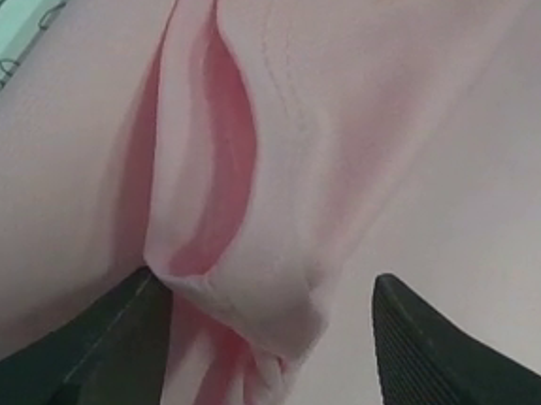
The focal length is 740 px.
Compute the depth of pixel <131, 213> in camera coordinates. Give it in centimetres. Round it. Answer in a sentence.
I'd say 15 cm.

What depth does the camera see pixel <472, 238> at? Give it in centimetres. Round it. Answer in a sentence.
I'd say 22 cm.

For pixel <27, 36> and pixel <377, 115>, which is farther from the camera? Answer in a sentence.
My answer is pixel <377, 115>.

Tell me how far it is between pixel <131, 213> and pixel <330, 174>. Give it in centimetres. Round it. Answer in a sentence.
I get 5 cm.

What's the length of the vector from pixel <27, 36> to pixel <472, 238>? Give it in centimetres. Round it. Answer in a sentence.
That's roughly 14 cm.

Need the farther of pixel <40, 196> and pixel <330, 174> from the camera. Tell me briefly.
Probably pixel <330, 174>.

